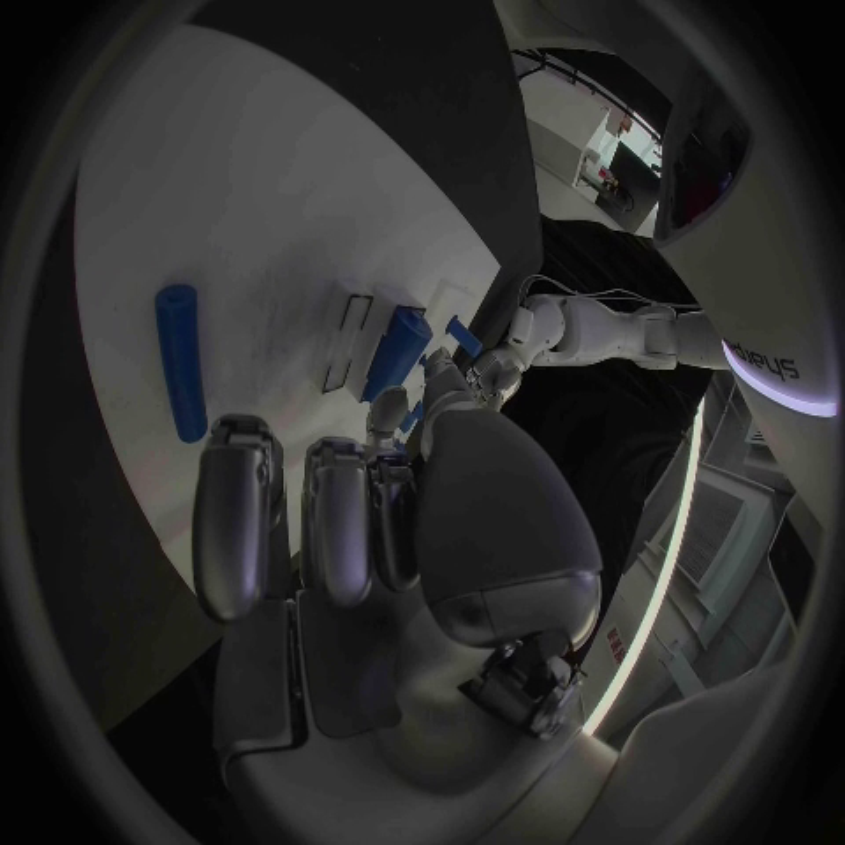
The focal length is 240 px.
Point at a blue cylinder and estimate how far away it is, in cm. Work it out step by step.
Location: (409, 333)
Opposite edges: (376, 349), (413, 366)
Size in the image = √((413 − 376)² + (366 − 349)²) = 41 px
Actual size ≈ 2.6 cm
Distance from the camera = focal length × actual size ÷ size in the image = 240 × 2.6 ÷ 41 = 15.2 cm
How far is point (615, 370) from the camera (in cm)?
91.6
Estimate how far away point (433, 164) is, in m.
0.110
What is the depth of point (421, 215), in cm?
13.1
